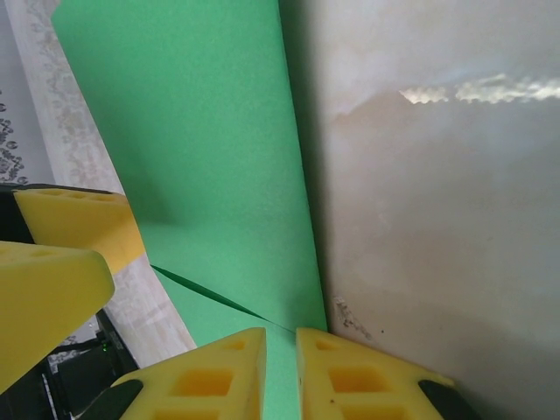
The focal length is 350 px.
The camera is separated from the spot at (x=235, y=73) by 7.8 centimeters.
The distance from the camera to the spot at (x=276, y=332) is 10.2 centimeters.
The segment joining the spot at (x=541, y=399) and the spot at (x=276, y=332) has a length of 6.6 centimeters.
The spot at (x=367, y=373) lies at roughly 7.0 centimeters from the camera.
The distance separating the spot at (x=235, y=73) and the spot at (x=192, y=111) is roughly 2.2 centimeters.
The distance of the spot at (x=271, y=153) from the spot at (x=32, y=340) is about 7.2 centimeters.
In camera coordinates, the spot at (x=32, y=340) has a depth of 8.1 centimeters.
